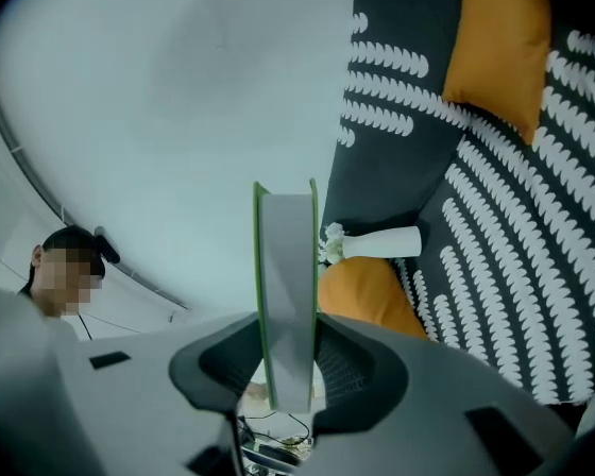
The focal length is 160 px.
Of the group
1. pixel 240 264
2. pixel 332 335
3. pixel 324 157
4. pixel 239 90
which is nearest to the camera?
pixel 332 335

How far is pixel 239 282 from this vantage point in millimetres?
752

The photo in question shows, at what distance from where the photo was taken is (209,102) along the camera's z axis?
0.339m

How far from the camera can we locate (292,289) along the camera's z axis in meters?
0.094

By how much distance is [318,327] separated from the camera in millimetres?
97

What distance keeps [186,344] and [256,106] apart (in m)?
0.514

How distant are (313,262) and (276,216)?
0.035m

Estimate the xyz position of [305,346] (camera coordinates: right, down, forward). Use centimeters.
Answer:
(0.6, 7.4, 9.7)

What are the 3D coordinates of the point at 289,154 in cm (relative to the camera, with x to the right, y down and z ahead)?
(-2.4, -26.1, 46.8)

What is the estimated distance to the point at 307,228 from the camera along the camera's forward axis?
0.303 ft

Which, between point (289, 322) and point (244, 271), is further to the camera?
point (244, 271)

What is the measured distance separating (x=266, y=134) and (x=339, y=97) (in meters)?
0.237

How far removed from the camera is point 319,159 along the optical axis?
0.480 m

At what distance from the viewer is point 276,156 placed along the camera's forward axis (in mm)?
469

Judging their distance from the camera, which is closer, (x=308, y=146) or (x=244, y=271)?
(x=308, y=146)

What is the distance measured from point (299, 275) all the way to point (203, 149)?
516mm

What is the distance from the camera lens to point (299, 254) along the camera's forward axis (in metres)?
0.093

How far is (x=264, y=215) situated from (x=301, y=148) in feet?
1.462

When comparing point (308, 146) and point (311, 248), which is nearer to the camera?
point (311, 248)

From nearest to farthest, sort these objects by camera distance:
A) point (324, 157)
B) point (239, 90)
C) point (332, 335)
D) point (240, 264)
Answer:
point (332, 335) < point (239, 90) < point (324, 157) < point (240, 264)

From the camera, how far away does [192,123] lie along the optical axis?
1.196 ft

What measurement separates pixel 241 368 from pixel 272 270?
2.54 inches

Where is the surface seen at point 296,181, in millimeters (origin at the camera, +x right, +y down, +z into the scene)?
(-1, -197, 536)
